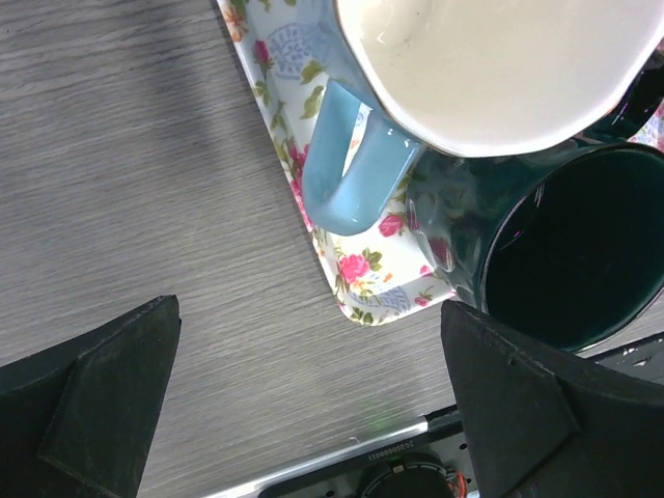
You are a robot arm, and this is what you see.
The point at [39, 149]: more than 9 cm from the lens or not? yep
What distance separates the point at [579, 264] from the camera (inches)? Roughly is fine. around 8 in
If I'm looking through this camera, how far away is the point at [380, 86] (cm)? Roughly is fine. around 10 cm
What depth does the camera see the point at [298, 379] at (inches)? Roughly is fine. around 11 in
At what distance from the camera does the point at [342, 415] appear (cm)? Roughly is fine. around 30 cm
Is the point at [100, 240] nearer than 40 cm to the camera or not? yep
